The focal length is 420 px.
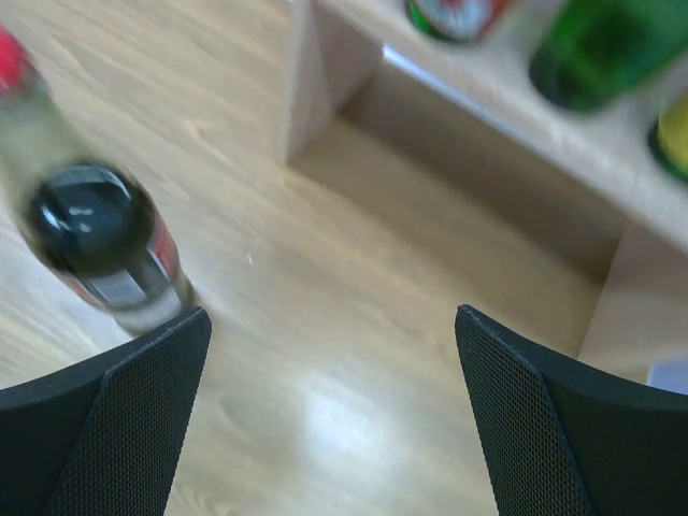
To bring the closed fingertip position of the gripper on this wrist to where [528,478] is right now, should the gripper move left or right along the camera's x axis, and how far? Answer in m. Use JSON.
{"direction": "right", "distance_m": 0.045}

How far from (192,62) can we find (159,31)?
57 millimetres

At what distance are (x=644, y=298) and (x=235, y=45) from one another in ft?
1.70

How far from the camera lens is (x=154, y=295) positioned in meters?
0.26

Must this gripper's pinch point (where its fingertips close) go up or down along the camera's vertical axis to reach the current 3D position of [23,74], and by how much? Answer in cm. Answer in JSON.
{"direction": "up", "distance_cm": 7.4}

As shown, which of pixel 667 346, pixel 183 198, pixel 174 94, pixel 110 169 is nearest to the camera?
pixel 110 169

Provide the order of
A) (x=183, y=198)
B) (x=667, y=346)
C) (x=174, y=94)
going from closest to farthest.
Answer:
(x=667, y=346) → (x=183, y=198) → (x=174, y=94)

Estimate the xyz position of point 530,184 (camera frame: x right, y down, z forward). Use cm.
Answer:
(22.4, -9.3, 51.3)

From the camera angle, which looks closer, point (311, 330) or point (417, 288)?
point (311, 330)

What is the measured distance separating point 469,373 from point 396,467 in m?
0.28

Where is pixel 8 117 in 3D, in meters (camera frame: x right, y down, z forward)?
(-0.107, -0.045, 0.131)

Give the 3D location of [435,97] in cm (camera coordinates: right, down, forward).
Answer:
(11.3, -20.6, 53.2)

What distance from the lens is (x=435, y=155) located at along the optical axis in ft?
1.64

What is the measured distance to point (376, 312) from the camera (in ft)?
1.36

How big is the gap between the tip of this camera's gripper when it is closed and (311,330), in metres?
0.25

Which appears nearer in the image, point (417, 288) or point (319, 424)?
point (319, 424)

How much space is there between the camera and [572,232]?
1.641ft

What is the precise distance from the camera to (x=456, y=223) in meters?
0.47

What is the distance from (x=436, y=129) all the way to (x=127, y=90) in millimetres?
350

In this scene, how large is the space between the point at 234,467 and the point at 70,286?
0.20 meters

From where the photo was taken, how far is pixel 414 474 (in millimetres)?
367

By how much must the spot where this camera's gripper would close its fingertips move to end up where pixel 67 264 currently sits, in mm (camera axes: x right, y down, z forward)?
(-124, -17, 46)

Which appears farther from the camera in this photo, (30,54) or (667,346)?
(30,54)

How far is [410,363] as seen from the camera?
0.40 metres

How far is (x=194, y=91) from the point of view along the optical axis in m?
0.46

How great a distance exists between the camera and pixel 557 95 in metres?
0.25

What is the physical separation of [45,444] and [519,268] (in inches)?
18.32
